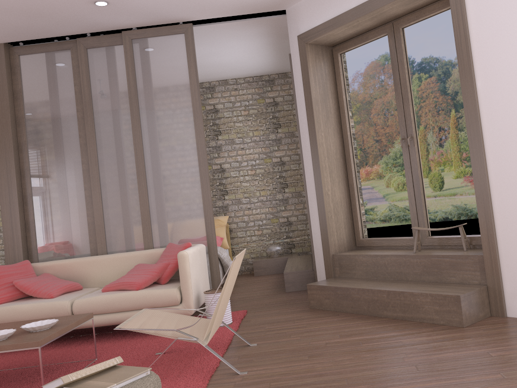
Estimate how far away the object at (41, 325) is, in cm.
375.6
